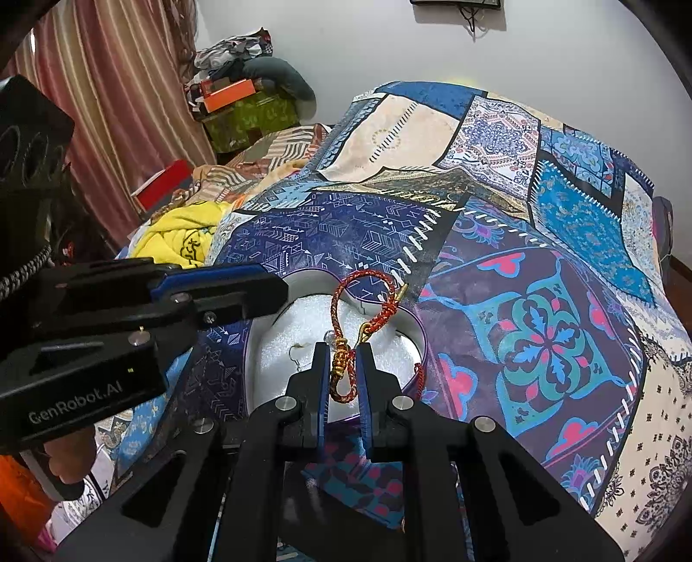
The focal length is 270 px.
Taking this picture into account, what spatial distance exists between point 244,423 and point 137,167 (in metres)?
1.85

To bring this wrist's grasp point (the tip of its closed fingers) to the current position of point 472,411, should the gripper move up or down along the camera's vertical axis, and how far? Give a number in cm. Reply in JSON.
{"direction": "down", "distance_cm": 3.5}

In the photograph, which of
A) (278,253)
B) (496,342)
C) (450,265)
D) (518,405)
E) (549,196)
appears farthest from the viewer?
(549,196)

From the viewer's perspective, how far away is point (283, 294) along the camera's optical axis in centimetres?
11.7

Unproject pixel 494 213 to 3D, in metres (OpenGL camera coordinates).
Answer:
(0.142, 0.065, -0.204)

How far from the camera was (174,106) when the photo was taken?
1.18m

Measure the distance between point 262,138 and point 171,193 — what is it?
458mm

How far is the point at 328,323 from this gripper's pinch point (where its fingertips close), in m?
0.03

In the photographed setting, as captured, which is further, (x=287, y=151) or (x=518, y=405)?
(x=287, y=151)

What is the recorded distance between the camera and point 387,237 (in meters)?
0.20

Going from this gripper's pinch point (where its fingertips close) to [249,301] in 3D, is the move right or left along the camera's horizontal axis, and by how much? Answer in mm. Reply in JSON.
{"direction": "left", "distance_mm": 37}

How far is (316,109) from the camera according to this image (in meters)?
1.41

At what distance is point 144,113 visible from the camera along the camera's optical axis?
107.3 centimetres

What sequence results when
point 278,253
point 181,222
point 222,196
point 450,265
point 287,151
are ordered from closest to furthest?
point 450,265
point 278,253
point 181,222
point 222,196
point 287,151

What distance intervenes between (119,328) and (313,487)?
120mm

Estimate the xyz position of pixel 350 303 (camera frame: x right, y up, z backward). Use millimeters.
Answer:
(8, -11, -160)

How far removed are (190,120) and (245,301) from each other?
183.5cm

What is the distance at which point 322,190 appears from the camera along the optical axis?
27.5cm

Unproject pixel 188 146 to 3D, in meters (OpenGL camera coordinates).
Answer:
(-0.965, 0.907, -1.364)

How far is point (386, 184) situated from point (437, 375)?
24.9cm

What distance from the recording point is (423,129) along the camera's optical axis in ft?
1.43

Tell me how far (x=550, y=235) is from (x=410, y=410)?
0.873ft

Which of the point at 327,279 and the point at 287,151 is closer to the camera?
the point at 327,279

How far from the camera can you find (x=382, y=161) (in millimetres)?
413

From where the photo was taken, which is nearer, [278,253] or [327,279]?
[327,279]

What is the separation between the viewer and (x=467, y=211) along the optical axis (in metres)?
0.20

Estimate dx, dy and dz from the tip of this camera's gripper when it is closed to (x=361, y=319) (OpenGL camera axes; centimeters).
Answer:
(1.3, 1.7, -2.6)
